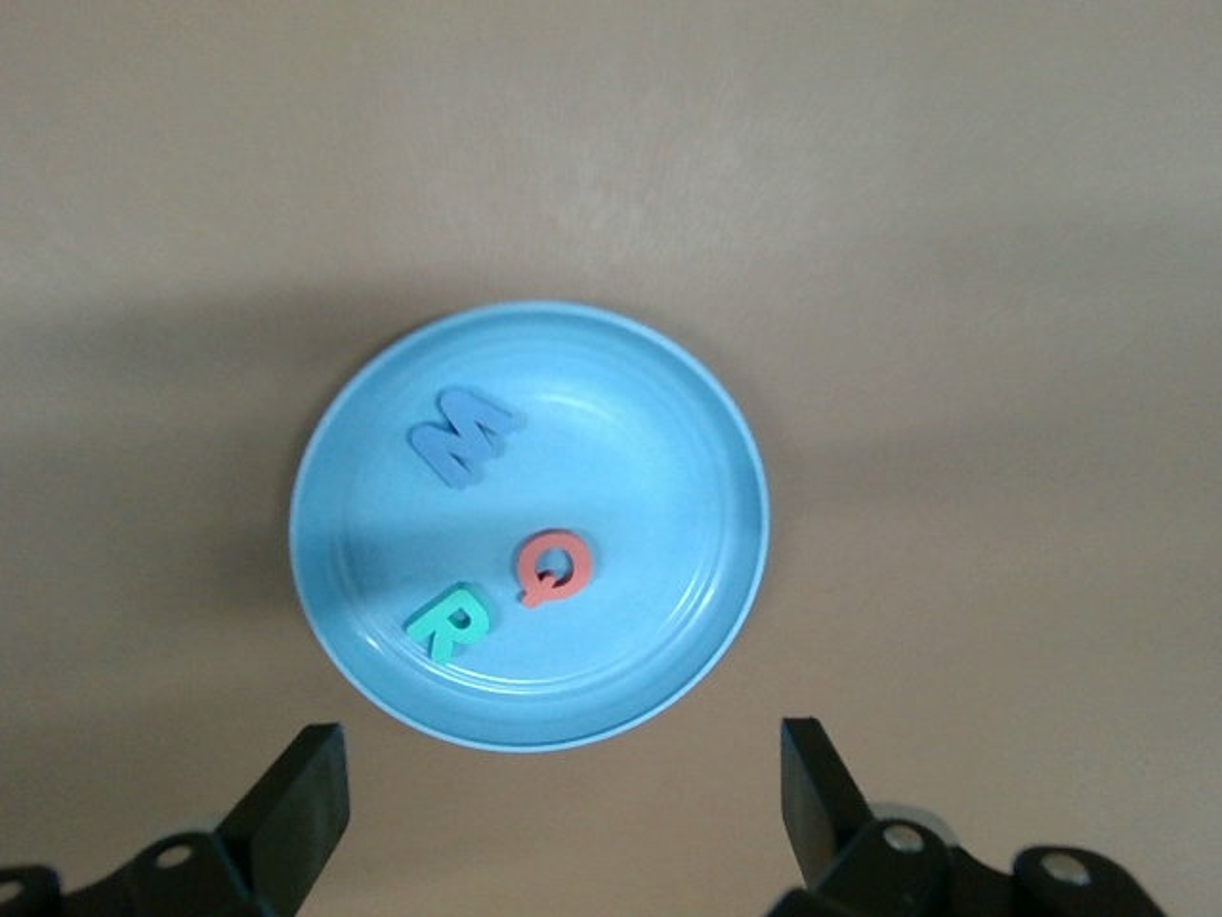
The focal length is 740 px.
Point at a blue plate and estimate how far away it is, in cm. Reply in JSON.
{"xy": [631, 411], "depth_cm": 31.7}
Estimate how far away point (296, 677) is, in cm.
33.3
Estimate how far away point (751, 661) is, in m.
0.365
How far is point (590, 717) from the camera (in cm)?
33.9
